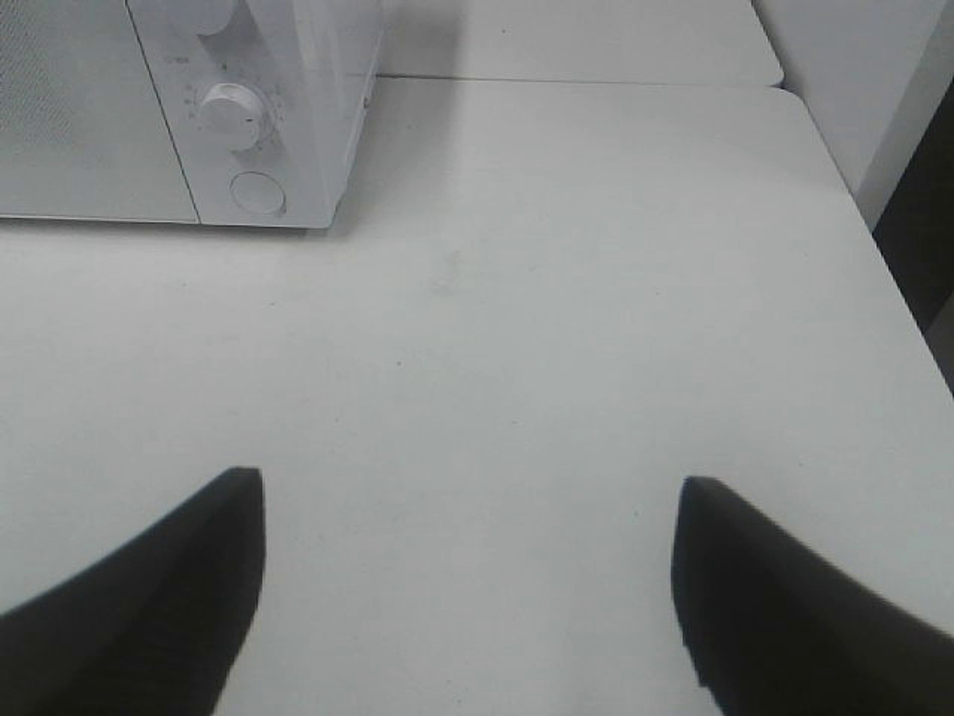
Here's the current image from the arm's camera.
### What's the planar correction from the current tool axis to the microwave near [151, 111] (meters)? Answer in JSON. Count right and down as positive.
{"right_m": -0.193, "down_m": -0.033}

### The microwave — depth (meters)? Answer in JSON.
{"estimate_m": 0.464}

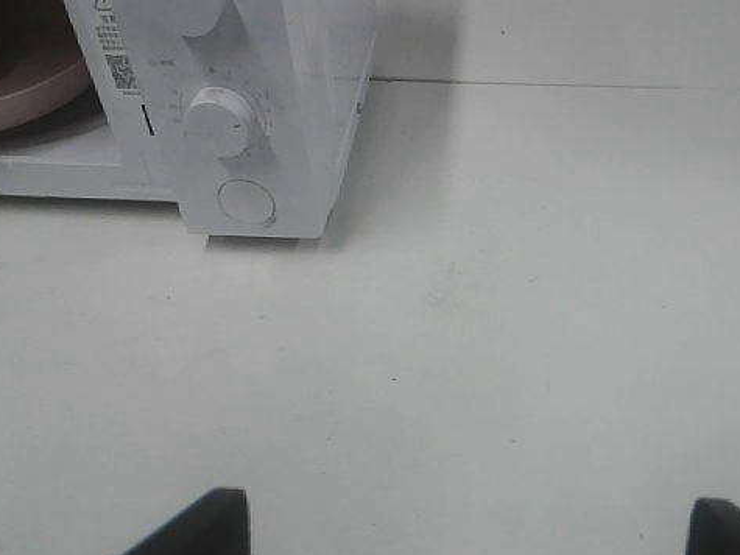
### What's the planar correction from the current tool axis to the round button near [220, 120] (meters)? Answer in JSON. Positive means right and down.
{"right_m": -0.138, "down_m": -0.033}

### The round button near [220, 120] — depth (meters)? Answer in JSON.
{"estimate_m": 0.447}

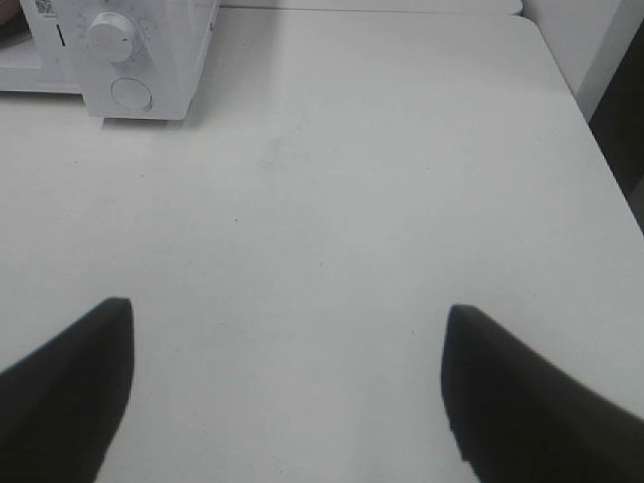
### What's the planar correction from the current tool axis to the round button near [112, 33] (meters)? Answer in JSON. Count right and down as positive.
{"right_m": -0.137, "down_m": -0.034}

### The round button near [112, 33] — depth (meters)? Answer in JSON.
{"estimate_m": 0.445}

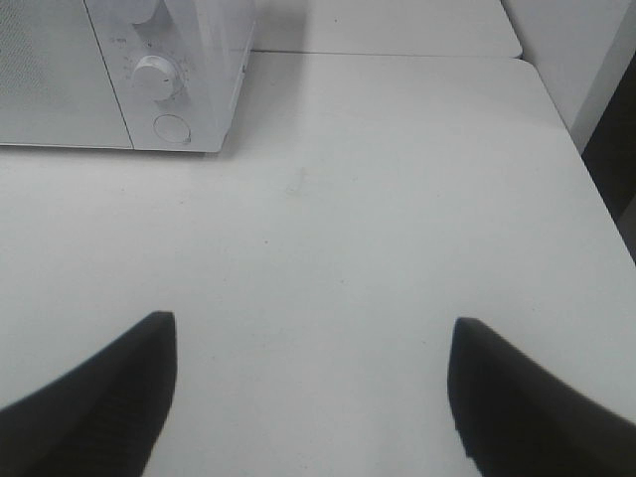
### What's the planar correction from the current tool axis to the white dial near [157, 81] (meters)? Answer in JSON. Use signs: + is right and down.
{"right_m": -0.137, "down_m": -0.028}

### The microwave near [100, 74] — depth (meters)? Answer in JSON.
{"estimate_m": 0.464}

